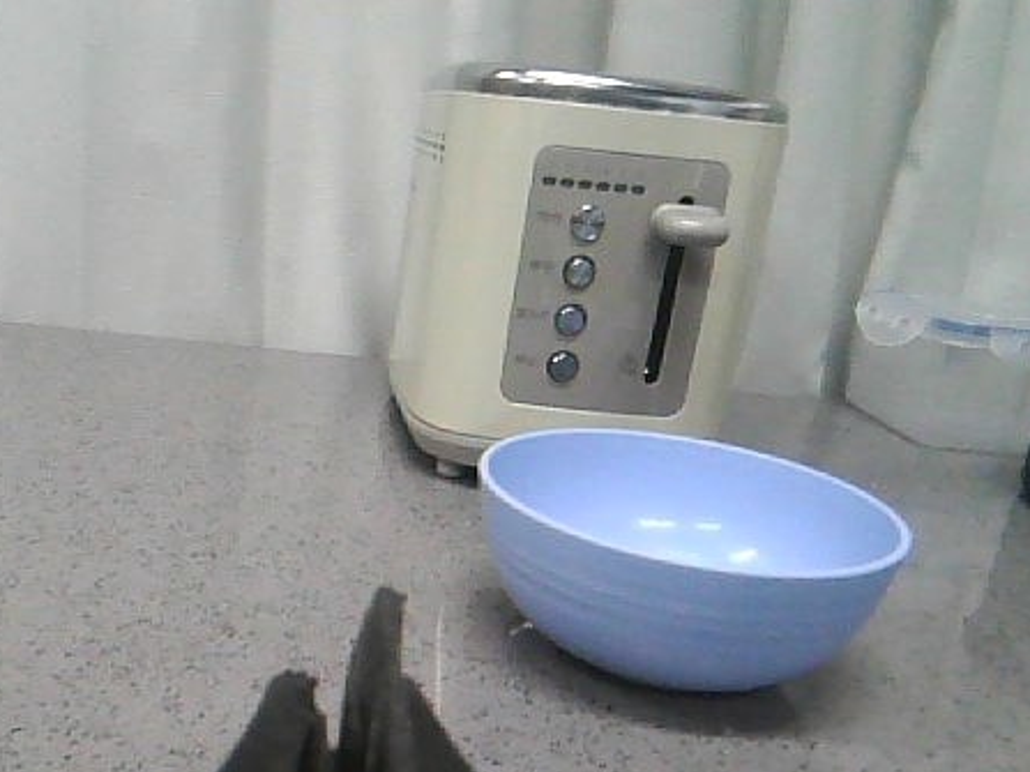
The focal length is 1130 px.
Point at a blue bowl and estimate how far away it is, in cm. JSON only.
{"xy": [641, 556], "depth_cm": 31.0}
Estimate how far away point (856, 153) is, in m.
0.720
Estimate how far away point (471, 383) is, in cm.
50.2
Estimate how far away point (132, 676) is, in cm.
33.3
